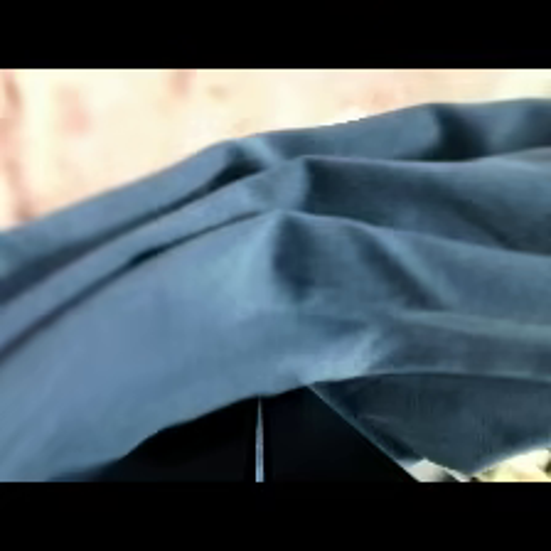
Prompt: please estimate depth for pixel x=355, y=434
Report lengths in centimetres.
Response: 13.4 centimetres

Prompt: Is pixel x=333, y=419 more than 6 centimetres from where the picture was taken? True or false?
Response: true

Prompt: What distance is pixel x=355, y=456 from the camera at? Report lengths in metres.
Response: 0.126 metres

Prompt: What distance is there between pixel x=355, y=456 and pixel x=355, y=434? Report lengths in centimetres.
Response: 0.9 centimetres

